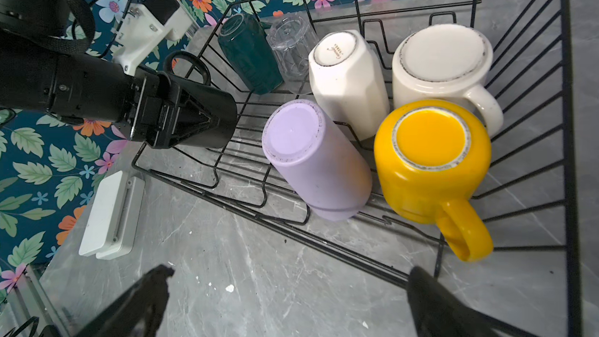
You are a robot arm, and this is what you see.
(1) With +z pointing forward from the camera, does the dark green mug near (245, 46) have the greater z coordinate compared with the lilac tumbler?
Solution: yes
(2) Turn the picture a quarter turn clockwise: would the yellow mug near (432, 145) be above or below the lilac tumbler?
Solution: below
(3) If a sideways scanning beam hits the yellow mug near (432, 145) after the dark green mug near (245, 46), is it travelling toward the right or left?
Solution: right
(4) Flicking between left and right images of a stereo camera here, which would appear to jump less: the dark green mug near (245, 46) or the plain white mug near (444, 57)?
Solution: the dark green mug
(5) If the dark green mug near (245, 46) tows the plain white mug near (444, 57) behind it, which way is the pair heading in the image, left or right?
Solution: left
(6) Suppose the plain white mug near (444, 57) gets nudged to the left in the picture; would it end up more centred?
Solution: yes
